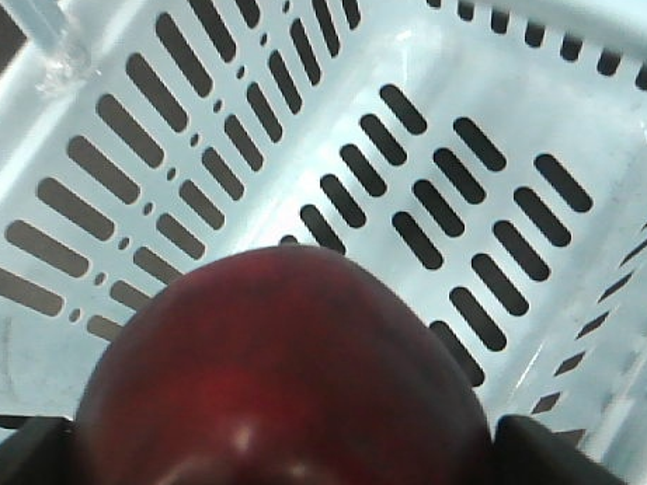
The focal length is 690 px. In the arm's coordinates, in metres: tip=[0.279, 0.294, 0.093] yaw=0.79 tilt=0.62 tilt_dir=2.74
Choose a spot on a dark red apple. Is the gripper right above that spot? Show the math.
Dark red apple: pixel (284, 443)
Going straight down, the gripper lands at: (283, 469)
Gap right in the image ≈ 0.007 m
Gap up in the image ≈ 0.004 m
Image right, in the arm's axes = (cos(yaw), sin(yaw)) = (cos(0.79), sin(0.79)) = (0.704, 0.710)
Image up, in the arm's axes = (-sin(yaw), cos(yaw)) = (-0.710, 0.704)
Move = gap right × image right + gap up × image up = 0.007 × (0.704, 0.710) + 0.004 × (-0.710, 0.704) = (0.002, 0.008) m
Target = tip + move = (0.279, 0.294) + (0.002, 0.008) = (0.281, 0.302) m
Distance to move = √(0.002² + 0.008²) = 0.008 m
Lined up (within 0.02 m)? 0.008 < 0.02, so yes
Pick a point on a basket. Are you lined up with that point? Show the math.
Basket: pixel (514, 170)
Going straight down, the gripper lands at: (283, 469)
Gap right in the image ≈ 0.058 m
Gap up in the image ≈ 0.125 m
Image right, in the arm's axes = (cos(yaw), sin(yaw)) = (cos(0.79), sin(0.79)) = (0.704, 0.710)
Image up, in the arm's axes = (-sin(yaw), cos(yaw)) = (-0.710, 0.704)
Move = gap right × image right + gap up × image up = 0.058 × (0.704, 0.710) + 0.125 × (-0.710, 0.704) = (-0.048, 0.129) m
Target = tip + move = (0.279, 0.294) + (-0.048, 0.129) = (0.231, 0.423) m
Distance to move = √((-0.048)² + 0.129²) = 0.138 m
Lined up (within 0.02 m)? 0.138 ≥ 0.02, so no
